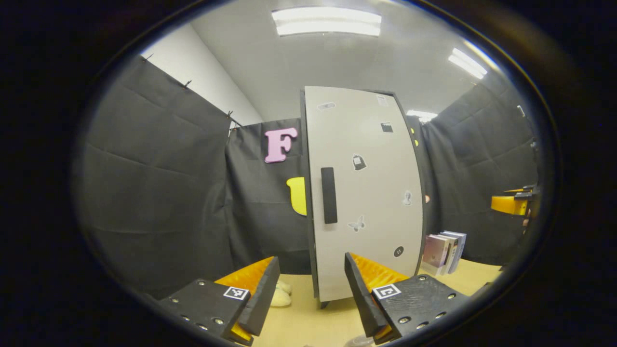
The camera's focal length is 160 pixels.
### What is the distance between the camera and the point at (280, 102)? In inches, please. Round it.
107in

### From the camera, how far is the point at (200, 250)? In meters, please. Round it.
0.68m

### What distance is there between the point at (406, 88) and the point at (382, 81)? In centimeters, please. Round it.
50cm

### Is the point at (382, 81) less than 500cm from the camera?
yep

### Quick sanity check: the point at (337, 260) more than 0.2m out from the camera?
yep

